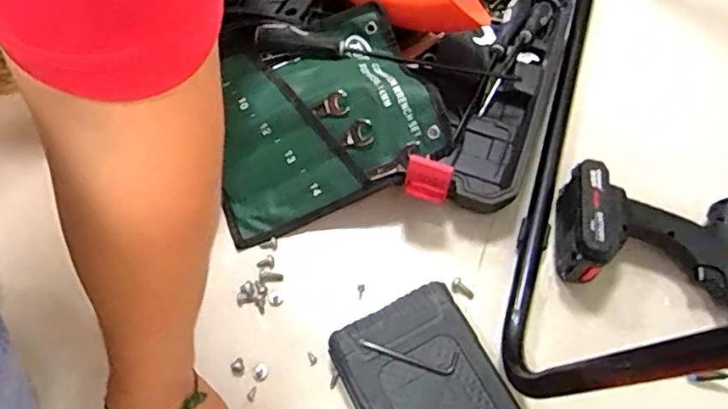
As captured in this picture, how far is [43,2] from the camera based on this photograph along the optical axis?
0.184 m

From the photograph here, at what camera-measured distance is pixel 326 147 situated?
1.946ft

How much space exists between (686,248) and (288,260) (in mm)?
376

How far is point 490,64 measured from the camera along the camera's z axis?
2.259ft

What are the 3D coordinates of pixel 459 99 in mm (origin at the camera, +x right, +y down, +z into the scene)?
(107, -117, 666)

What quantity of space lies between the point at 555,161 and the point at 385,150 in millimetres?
185

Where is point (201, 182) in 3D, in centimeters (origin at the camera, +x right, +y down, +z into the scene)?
(-7.0, -1.0, 26.1)

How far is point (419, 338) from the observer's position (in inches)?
20.39

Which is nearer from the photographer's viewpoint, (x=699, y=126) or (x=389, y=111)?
(x=389, y=111)

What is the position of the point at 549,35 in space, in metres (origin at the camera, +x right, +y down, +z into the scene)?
(0.217, -0.198, 0.693)

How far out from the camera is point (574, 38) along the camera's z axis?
70.4 centimetres

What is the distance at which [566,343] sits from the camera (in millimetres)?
535

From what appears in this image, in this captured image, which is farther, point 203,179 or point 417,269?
point 417,269

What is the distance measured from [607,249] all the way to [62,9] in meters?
0.464

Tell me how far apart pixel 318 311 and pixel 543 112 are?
0.319 m

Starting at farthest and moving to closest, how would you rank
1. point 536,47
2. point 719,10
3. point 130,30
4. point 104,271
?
point 719,10, point 536,47, point 104,271, point 130,30

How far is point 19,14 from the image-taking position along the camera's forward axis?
18.8 cm

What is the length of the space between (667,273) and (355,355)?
1.022ft

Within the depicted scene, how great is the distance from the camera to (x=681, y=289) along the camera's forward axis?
56.4cm

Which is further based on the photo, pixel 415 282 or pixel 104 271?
pixel 415 282

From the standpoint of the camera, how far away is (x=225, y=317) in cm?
56.0

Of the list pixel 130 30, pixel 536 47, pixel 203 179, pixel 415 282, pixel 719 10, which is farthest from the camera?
pixel 719 10

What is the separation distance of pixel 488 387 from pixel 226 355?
0.231m
